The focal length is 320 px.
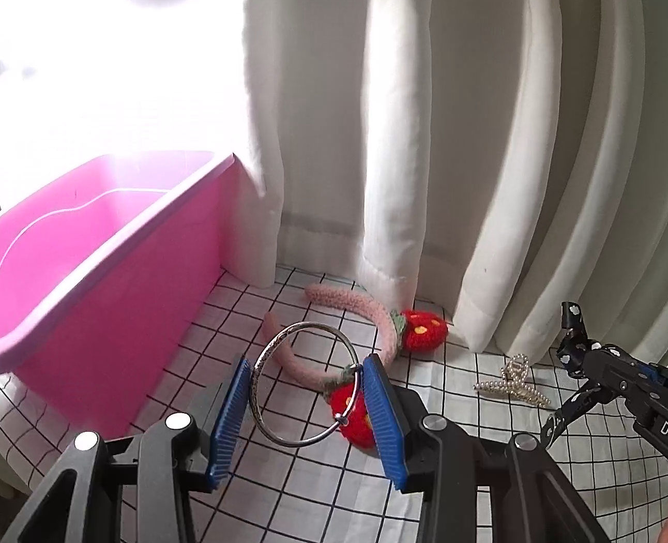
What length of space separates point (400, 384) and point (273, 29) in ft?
1.366

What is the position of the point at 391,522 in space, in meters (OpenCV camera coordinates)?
(0.056, 0.219, 0.213)

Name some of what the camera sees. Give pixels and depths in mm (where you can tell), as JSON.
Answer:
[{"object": "silver bangle", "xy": [301, 383]}, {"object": "pink bin", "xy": [110, 293], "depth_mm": 190}, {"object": "bench", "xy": [306, 531], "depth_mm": 200}, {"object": "fuzzy pink headband", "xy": [348, 303], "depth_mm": 414}]

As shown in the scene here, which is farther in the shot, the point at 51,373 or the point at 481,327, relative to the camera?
the point at 481,327

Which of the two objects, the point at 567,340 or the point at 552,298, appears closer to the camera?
the point at 567,340

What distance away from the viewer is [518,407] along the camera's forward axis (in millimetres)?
320

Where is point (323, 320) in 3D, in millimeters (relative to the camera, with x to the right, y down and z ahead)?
(-13, 63, 405)

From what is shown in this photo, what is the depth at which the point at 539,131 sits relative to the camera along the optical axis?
22.4 cm

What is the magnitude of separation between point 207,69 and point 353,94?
17.7cm

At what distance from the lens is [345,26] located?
274mm

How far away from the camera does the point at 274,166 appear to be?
0.351 meters

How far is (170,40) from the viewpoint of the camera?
0.317m

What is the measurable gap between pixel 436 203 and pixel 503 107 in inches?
5.97

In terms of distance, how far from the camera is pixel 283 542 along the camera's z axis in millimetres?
189

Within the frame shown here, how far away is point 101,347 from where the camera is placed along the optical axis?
190 millimetres

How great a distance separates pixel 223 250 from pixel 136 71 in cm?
31.2

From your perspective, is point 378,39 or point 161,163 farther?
point 161,163

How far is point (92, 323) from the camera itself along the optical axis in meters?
0.176
